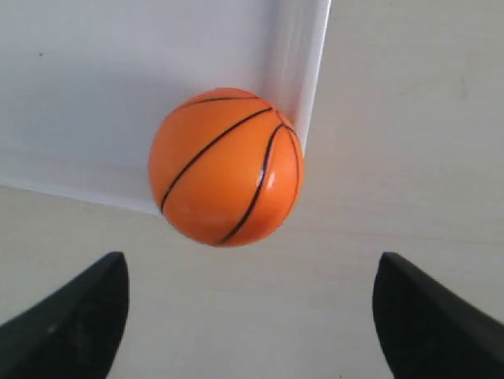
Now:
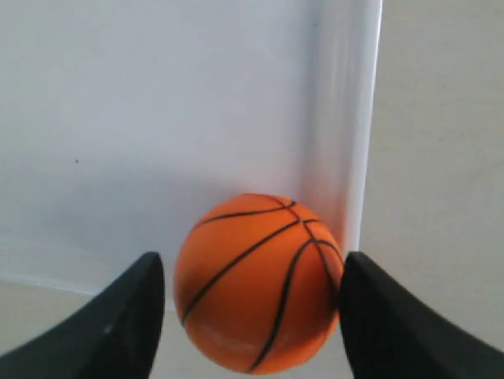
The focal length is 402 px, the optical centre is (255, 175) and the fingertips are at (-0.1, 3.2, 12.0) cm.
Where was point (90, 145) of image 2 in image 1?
[54, 40]
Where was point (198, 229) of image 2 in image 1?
[174, 115]
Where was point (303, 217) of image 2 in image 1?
[272, 107]
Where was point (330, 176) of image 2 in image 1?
[287, 79]
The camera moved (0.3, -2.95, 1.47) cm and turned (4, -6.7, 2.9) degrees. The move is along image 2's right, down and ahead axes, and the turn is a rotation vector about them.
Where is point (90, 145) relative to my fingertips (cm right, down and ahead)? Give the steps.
Match in image 1: (54, 40)
Lens distortion: small
Without the rotation = (54, 40) rotated by (-4, 6.7, -2.9) degrees = (108, 85)
Disparity in y = 85 − 145 = -60 px
Pixels from centre = 85 − 175 = -90 px
Depth = (focal length × move down − pixels from centre × move ahead) ÷ disparity = (402 × (-2.95) − (-90) × 1.47) ÷ (-60) = (-1185.9 − (-132.3)) ÷ (-60) = -1053.6 ÷ (-60) = 17.6 cm
Right of the camera = (x − centre x) × depth ÷ focal length = (90 − 255) × 17.6 ÷ 402 = -7.2 cm
Down from the camera = (y − centre y) × depth ÷ focal length = (145 − 175) × 17.6 ÷ 402 = -1.3 cm
From the fingertips = (right, down, depth) − fingertips = (-7.2, -1.3, 17.6) − (-0.1, 3.2, 12.0) = (-7.1, -4.5, 5.6) cm
Between the fingers? no
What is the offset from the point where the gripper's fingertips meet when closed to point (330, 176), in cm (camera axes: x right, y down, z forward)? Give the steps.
Match in image 1: (287, 79)
Lens distortion: small
Without the rotation = (287, 79) rotated by (-4, 6.7, -2.9) degrees = (330, 104)
Disparity in y = 104 − 176 = -72 px
Pixels from centre = 104 − 175 = -71 px
Depth = (focal length × move down − pixels from centre × move ahead) ÷ disparity = (402 × (-2.95) − (-71) × 1.47) ÷ (-72) = (-1185.9 − (-104.37)) ÷ (-72) = -1081.53 ÷ (-72) = 15.0 cm
Right of the camera = (x − centre x) × depth ÷ focal length = (330 − 255) × 15.0 ÷ 402 = 2.8 cm
Down from the camera = (y − centre y) × depth ÷ focal length = (176 − 175) × 15.0 ÷ 402 = 0.0 cm
From the fingertips = (right, down, depth) − fingertips = (2.8, 0.0, 15.0) − (-0.1, 3.2, 12.0) = (2.9, -3.2, 3.0) cm
Between the fingers? no
